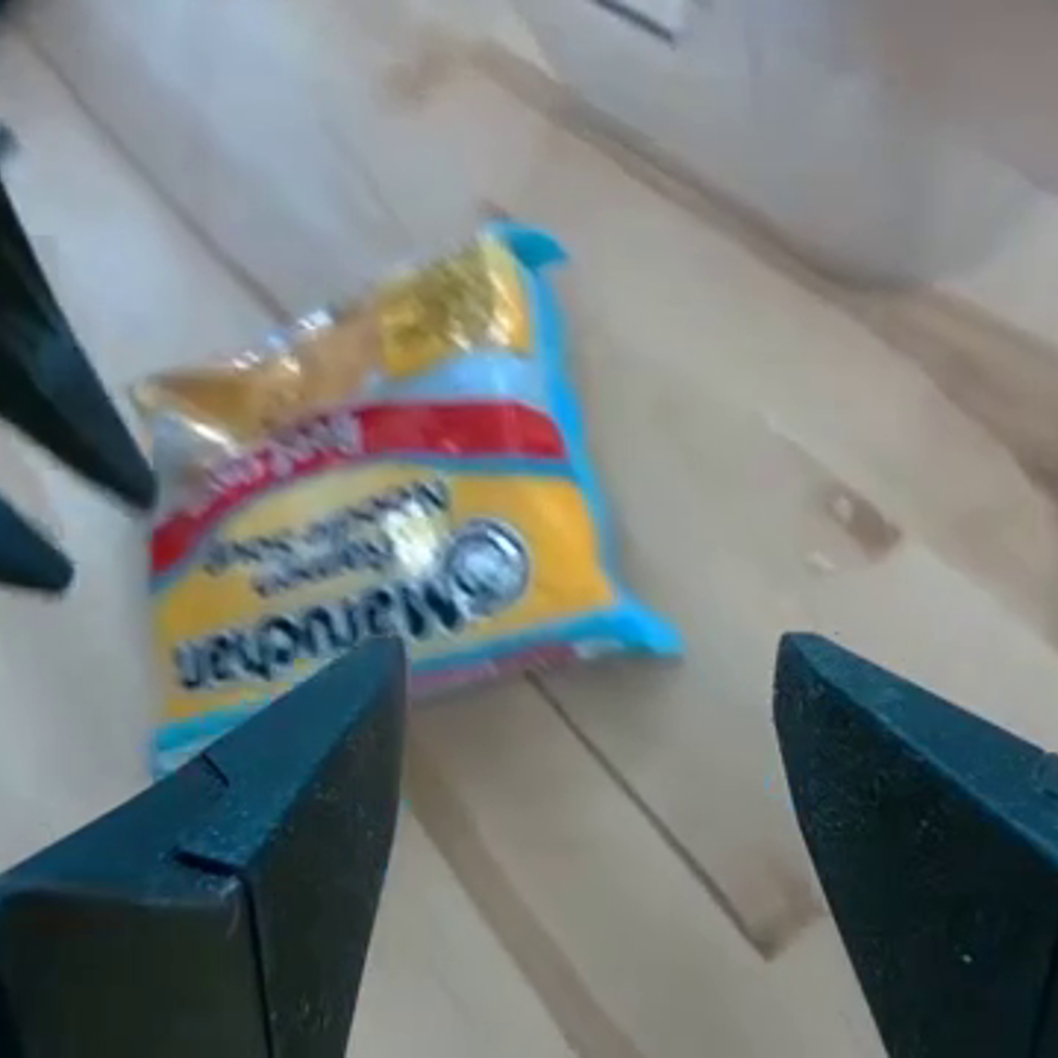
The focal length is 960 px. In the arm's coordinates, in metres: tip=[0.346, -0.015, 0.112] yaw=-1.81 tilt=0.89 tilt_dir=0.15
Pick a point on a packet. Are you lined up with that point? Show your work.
Packet: at (383, 509)
Spot straight below the gripper: (798, 825)
Error right in the picture ≈ -0.080 m
Error up in the picture ≈ 0.072 m
Picture right, in the arm's axes = (cos(yaw), sin(yaw)) = (cos(-1.81), sin(-1.81)) = (-0.237, -0.972)
Picture up, in the arm's axes = (-sin(yaw), cos(yaw)) = (0.972, -0.237)
Move = error right × picture right + error up × picture up = -0.080 × (-0.237, -0.972) + 0.072 × (0.972, -0.237) = (0.089, 0.061) m
Goal = tip + move = (0.346, -0.015) + (0.089, 0.061) = (0.435, 0.046) m
Distance to move = √(0.089² + 0.061²) = 0.108 m
Lined up (within 0.02 m)? 0.108 ≥ 0.02, so no
